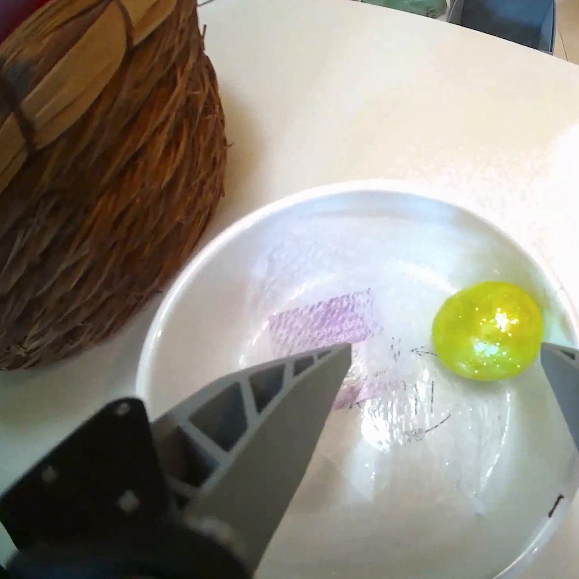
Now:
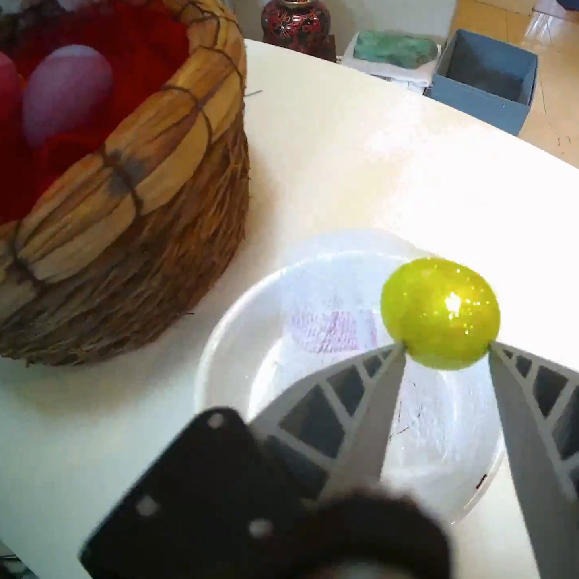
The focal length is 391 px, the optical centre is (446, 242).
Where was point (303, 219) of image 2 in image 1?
[296, 168]
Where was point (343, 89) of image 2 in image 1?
[337, 21]
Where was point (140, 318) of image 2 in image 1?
[87, 302]
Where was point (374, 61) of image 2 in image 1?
hidden
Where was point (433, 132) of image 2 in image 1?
[448, 57]
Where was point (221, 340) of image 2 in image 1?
[175, 322]
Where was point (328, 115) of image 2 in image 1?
[321, 50]
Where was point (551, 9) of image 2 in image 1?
out of view
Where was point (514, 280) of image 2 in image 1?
[568, 220]
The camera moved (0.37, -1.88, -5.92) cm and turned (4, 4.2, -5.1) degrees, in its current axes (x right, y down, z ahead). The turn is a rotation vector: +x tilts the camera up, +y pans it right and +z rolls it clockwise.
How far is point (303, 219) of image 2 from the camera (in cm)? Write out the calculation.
In image 1: (296, 168)
Lens distortion: small
Corrected for the turn = (296, 168) rotated by (-4, -4.2, 5.1) degrees = (270, 180)
Shift in y = 180 − 219 = -39 px
Pixels from centre = 180 − 242 = -62 px
Depth = (focal length × move down − pixels from centre × move ahead) / shift = (391 × (-1.88) − (-62) × (-5.92)) / (-39) = (-735.08 − 367.04) / (-39) = -1102.12 / (-39) = 28.3 cm
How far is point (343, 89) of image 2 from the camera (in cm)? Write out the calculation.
In image 1: (337, 21)
Lens distortion: too large to triangulate
Depth ≈ 36.4 cm
